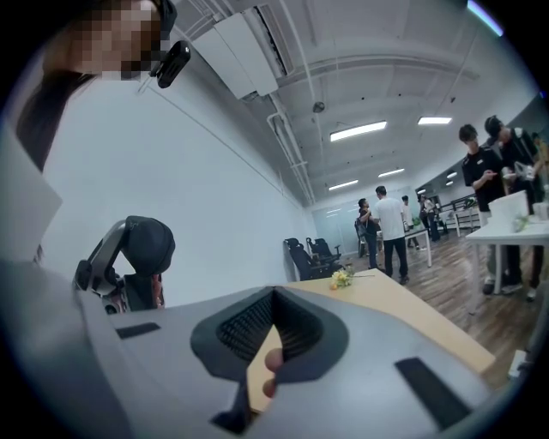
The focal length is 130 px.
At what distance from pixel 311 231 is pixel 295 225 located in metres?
1.99

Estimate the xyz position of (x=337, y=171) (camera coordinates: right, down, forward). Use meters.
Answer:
(2.469, -2.015, 4.670)

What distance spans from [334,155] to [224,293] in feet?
14.88

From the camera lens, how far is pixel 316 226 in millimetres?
5009

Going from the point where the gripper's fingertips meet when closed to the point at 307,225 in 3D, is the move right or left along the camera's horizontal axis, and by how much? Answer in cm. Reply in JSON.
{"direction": "right", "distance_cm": 123.5}

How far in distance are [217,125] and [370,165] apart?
18.241 feet

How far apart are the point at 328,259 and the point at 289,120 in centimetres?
281.3

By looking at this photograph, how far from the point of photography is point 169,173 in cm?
58.2

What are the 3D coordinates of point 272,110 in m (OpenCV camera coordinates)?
(-0.052, -1.925, 1.828)

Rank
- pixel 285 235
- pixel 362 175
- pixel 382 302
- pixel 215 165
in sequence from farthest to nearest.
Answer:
pixel 362 175, pixel 285 235, pixel 215 165, pixel 382 302

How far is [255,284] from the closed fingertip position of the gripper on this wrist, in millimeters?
1106

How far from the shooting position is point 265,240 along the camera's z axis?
4.922 ft

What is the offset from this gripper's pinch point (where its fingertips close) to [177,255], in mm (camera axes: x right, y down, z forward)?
(-485, 115, 442)

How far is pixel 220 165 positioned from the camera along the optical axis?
1027 millimetres

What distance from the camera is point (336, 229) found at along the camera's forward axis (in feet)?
15.44

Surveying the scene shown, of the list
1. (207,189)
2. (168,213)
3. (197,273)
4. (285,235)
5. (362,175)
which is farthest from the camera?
(362,175)

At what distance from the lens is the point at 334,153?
11.790ft

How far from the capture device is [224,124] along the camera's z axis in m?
1.19

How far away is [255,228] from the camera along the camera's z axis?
1361 millimetres

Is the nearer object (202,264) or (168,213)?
(168,213)

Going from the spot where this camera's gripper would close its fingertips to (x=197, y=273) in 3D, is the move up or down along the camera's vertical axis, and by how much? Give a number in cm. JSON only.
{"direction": "down", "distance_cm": 23.7}

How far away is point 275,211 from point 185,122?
5.372 ft

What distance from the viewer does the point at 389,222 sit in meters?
1.81

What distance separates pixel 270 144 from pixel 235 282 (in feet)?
9.34

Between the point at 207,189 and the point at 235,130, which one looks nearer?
the point at 207,189

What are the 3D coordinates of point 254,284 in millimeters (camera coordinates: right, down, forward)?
(-185, 552, 1071)

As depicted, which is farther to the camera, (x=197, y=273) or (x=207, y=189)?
(x=207, y=189)
